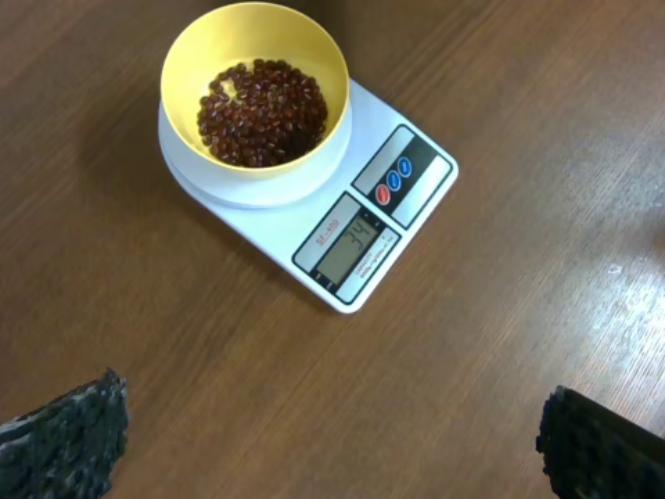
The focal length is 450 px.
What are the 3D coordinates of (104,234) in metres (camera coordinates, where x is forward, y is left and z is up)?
(0.348, 0.175, 0.011)

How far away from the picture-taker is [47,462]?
0.071m

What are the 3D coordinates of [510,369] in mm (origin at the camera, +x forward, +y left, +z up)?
(342, -137, -92)

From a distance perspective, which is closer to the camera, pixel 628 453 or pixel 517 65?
pixel 628 453

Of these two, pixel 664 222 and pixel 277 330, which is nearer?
pixel 277 330

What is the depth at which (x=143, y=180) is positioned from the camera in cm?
35.9

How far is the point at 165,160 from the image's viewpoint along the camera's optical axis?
1.193ft

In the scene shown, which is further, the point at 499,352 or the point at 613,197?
the point at 613,197

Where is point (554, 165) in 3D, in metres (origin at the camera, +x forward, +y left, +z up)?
(0.382, -0.191, 0.072)

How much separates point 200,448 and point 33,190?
0.235 meters

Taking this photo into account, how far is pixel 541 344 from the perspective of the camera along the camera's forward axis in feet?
1.141

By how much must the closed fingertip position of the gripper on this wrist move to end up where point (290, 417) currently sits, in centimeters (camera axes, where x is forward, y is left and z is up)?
(23.0, 3.2, -8.8)

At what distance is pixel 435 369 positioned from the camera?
0.339 m

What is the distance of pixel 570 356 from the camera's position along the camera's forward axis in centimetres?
34.7

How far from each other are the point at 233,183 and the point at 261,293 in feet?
0.282

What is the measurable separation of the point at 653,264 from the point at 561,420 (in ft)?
1.161

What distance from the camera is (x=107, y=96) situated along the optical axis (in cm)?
37.3

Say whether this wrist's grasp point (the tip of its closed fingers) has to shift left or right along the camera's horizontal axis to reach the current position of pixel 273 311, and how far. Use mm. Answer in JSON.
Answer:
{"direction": "left", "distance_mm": 45}

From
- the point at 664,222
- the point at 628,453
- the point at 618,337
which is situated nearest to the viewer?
the point at 628,453

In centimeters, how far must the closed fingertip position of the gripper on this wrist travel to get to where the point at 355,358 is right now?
24.7

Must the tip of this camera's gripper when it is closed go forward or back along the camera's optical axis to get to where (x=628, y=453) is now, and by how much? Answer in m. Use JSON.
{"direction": "back", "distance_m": 0.024}

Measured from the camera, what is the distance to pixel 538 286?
0.358 m

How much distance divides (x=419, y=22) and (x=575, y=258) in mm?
249

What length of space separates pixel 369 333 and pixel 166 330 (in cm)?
15.0

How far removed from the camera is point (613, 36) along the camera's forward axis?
41.5 cm

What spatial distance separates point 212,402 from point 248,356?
4.0 cm

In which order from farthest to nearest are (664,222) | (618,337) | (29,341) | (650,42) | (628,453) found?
(650,42), (664,222), (618,337), (29,341), (628,453)
